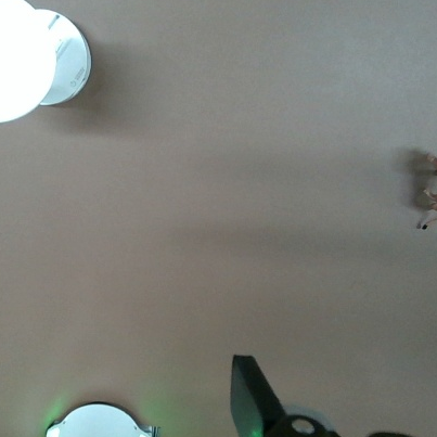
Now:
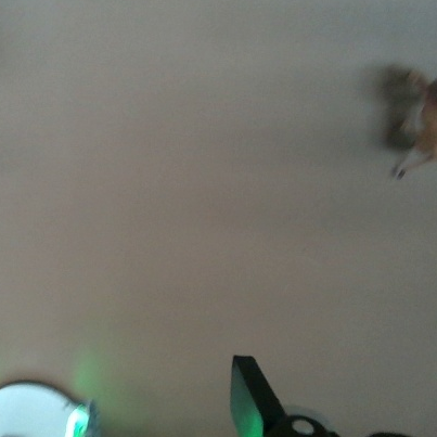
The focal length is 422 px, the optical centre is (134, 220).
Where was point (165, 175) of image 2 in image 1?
[253, 216]
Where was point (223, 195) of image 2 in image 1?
[294, 235]
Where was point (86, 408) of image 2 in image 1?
[150, 433]
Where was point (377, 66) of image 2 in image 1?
[406, 149]
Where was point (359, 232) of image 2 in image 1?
[394, 272]
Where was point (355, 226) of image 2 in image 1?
[390, 267]
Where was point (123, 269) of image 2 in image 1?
[208, 293]
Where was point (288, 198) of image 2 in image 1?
[342, 241]
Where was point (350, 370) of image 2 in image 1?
[386, 402]
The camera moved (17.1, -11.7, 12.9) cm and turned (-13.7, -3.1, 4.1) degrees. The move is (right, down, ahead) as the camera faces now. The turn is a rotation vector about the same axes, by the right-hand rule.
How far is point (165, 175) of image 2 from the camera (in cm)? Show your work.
Same point in image 1: (253, 216)
Lens distortion: small
Corrected for the turn = (253, 216) rotated by (13.7, 3.1, -4.1) degrees = (278, 102)
Disparity in x = 278 - 165 = 113 px
Pixels from centre = 278 - 134 = 144 px
Depth = (focal length * move right - pixels from centre * move ahead) / disparity = (422 * 17.1 - 144 * 12.9) / 113 = (7216.2 - 1857.6) / 113 = 5358.6 / 113 = 47.4 cm
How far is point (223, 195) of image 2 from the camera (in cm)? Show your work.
Same point in image 1: (294, 235)
Lens distortion: small
Corrected for the turn = (294, 235) rotated by (13.7, 3.1, -4.1) degrees = (322, 119)
Disparity in x = 322 - 223 = 99 px
Pixels from centre = 322 - 134 = 188 px
Depth = (focal length * move right - pixels from centre * move ahead) / disparity = (422 * 17.1 - 188 * 12.9) / 99 = (7216.2 - 2425.2) / 99 = 4791 / 99 = 48.4 cm
